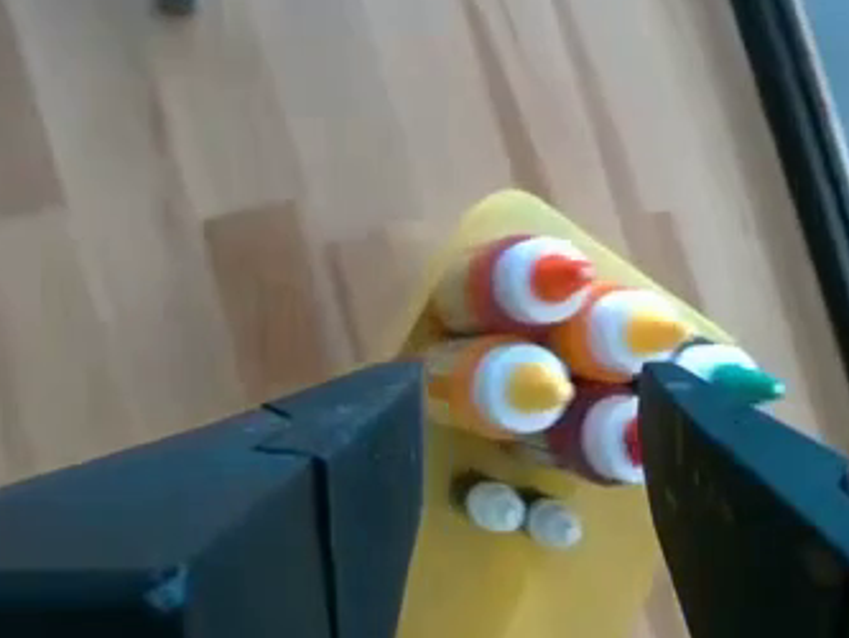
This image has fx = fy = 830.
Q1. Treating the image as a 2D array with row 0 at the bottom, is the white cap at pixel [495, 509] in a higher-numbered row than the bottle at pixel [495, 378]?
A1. no

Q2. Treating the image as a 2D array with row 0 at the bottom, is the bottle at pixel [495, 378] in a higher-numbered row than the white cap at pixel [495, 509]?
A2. yes

